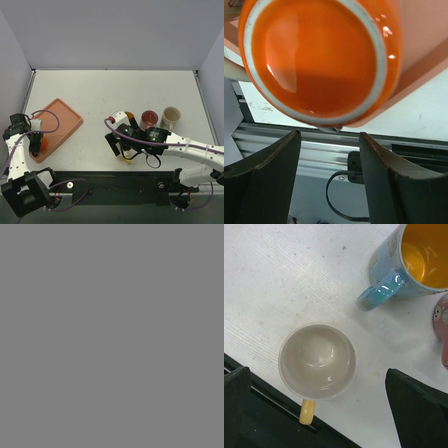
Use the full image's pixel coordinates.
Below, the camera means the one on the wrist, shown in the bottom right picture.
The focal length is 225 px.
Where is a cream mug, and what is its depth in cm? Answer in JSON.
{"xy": [317, 361], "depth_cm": 32.7}
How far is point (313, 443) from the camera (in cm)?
34.2
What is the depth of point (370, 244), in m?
0.312
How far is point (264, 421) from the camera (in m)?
0.335
